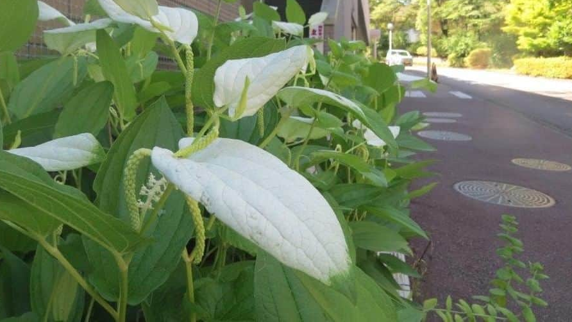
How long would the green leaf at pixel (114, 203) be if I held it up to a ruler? Approx. 0.123 meters
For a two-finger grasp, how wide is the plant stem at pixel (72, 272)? Approx. 0.005 meters
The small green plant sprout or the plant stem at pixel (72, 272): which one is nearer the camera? The plant stem
